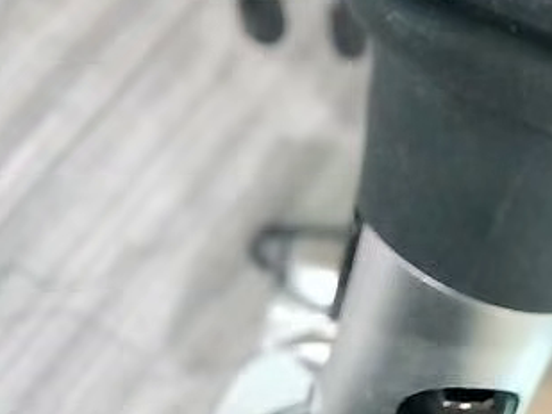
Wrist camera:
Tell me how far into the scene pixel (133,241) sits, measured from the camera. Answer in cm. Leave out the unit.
61.5
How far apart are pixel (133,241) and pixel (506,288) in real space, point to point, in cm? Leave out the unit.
55.8
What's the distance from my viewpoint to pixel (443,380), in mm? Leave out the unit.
102
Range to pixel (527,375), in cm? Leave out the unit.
9.5
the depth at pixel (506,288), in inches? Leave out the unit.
3.5
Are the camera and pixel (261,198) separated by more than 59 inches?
nope
